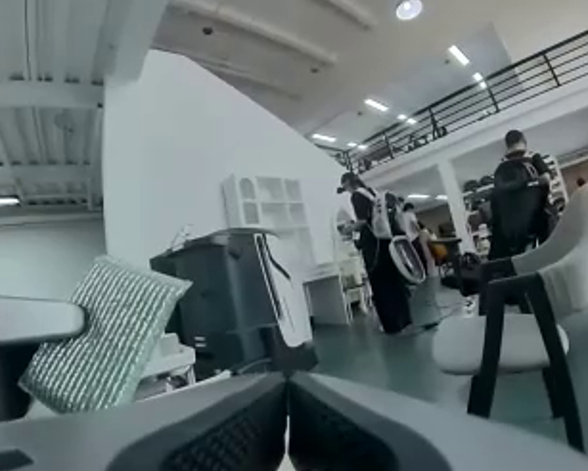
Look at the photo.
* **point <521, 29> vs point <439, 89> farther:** Point <439, 89>.
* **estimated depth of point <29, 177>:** 2.83m.
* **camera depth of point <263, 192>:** 3.28m.
